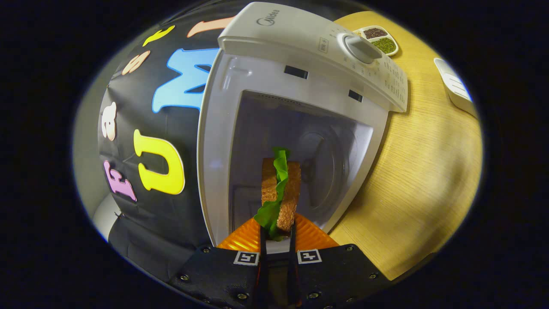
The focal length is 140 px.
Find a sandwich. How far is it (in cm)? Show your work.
Pixel: (281, 172)
Opposite edges: (261, 191), (298, 197)
Span in pixels = √((298 - 261)² + (197 - 191)²) = 37 px
True span ≈ 3.5 cm
Depth = focal length × true span / span in pixels = 140 × 3.5 / 37 = 13.2 cm
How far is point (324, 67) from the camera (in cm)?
9.1
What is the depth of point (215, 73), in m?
0.080
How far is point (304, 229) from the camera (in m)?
0.098
